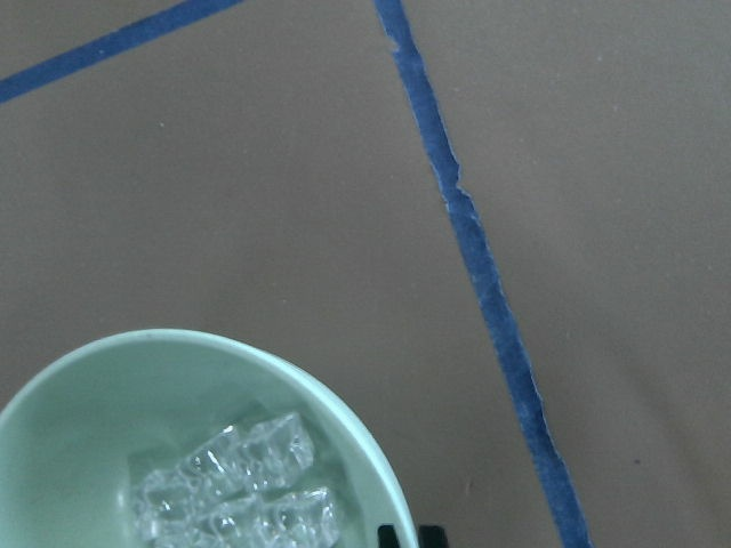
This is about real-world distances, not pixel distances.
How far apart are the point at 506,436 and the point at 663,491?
0.174 ft

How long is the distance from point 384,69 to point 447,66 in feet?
0.076

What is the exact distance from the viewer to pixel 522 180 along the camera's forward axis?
0.188 meters

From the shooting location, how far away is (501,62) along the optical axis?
192 mm

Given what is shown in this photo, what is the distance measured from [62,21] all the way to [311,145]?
0.121 m

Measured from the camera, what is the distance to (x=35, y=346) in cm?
21.0

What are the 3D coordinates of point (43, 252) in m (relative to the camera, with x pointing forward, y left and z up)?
(0.212, 0.130, 0.008)

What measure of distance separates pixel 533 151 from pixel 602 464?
110 millimetres

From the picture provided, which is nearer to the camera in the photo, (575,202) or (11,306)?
(575,202)

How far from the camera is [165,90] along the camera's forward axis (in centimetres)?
20.9

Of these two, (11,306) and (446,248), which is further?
(11,306)

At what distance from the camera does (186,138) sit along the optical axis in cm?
20.7

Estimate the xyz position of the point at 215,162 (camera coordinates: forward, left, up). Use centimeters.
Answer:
(20.4, 5.9, 4.2)

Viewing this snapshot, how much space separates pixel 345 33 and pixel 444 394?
0.457ft

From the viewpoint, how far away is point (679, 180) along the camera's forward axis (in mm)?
181

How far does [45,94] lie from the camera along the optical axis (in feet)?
0.711

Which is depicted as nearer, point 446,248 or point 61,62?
point 446,248

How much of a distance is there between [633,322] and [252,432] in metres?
0.136

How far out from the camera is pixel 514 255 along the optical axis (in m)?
0.186

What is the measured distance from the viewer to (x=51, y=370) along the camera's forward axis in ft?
0.585

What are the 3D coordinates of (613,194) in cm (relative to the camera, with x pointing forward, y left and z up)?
(18.3, -8.6, 2.7)
